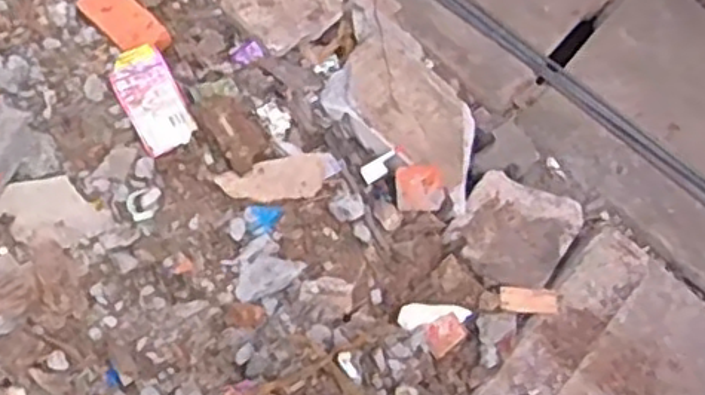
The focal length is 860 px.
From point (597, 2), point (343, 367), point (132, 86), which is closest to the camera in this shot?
point (343, 367)

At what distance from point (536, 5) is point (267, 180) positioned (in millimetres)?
759

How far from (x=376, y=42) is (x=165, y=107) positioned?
1.432 ft

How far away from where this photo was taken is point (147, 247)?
56.78 inches

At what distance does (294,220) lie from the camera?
59.47 inches

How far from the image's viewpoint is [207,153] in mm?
1499

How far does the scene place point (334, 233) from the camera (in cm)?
152.4

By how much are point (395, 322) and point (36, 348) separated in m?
0.588

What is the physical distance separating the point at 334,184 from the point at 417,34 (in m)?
0.458

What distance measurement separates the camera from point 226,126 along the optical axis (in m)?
1.466

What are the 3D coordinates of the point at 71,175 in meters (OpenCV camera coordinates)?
(-0.466, -0.036, 1.436)

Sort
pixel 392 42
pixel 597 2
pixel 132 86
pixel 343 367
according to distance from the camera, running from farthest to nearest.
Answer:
pixel 597 2, pixel 392 42, pixel 132 86, pixel 343 367

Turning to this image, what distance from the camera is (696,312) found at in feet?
5.089

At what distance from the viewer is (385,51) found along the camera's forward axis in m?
1.666

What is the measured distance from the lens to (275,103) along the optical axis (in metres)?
1.587

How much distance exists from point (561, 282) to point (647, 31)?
2.248 feet

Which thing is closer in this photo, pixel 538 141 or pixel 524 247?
pixel 524 247

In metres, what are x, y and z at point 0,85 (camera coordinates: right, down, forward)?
(-0.587, -0.187, 1.443)

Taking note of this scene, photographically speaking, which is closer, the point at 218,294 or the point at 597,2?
the point at 218,294

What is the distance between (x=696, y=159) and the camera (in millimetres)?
1834

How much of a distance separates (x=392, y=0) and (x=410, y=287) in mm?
657

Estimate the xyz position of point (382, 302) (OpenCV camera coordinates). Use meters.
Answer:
(0.052, 0.181, 1.492)

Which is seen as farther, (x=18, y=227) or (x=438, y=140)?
(x=438, y=140)
